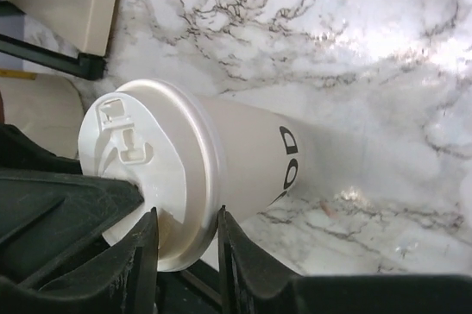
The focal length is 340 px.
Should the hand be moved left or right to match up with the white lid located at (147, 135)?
left
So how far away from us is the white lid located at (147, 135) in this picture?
about 0.138 m
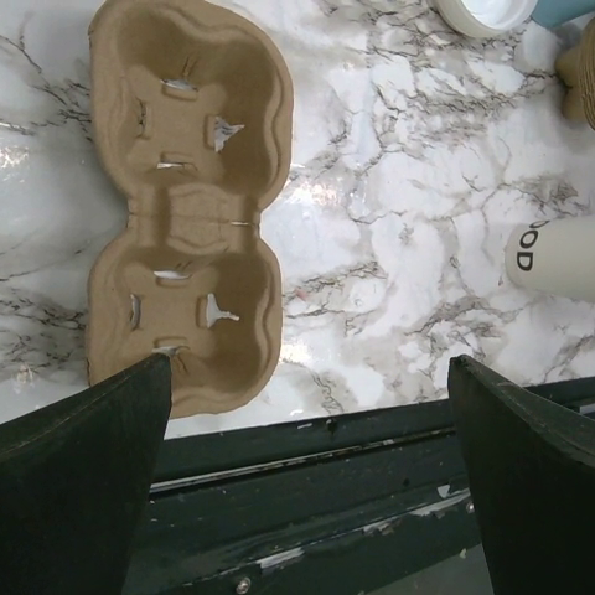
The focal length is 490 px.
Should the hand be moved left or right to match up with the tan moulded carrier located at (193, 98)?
left
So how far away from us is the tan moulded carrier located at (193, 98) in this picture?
about 0.281 m
